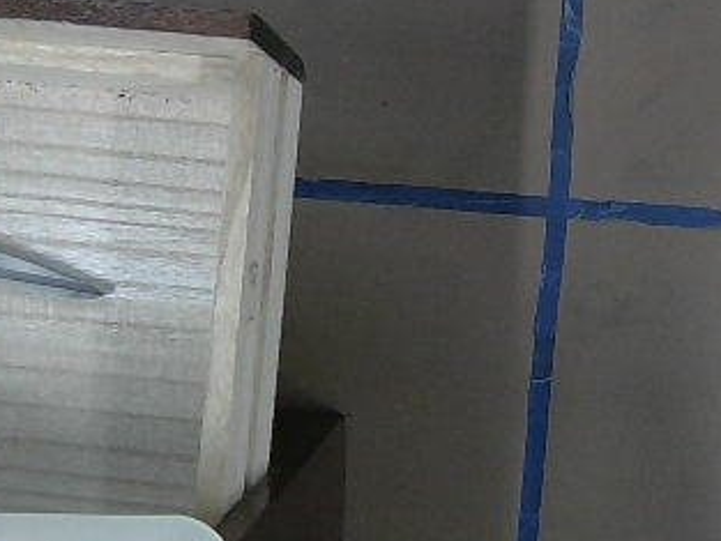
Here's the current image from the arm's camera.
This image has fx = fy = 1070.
1. depth of the spot at pixel (296, 357)
A rough figure will do. Reply in plain English.
The estimated depth of the spot at pixel (296, 357) from the camera is 52 cm.
2. What's the as-the-crow-flies distance from the spot at pixel (14, 93) to the spot at pixel (616, 116)? A rough figure will do. Reply in plain English.
Measured point to point, the spot at pixel (14, 93) and the spot at pixel (616, 116) are 26 cm apart.
3. From the camera, how far is the spot at pixel (616, 116)? A rough figure will do. Reply in plain English.
The depth at the spot at pixel (616, 116) is 49 cm.
4. Less than 110 cm between the lens and the spot at pixel (390, 468)? Write 1 for yes and 0 for no.
1
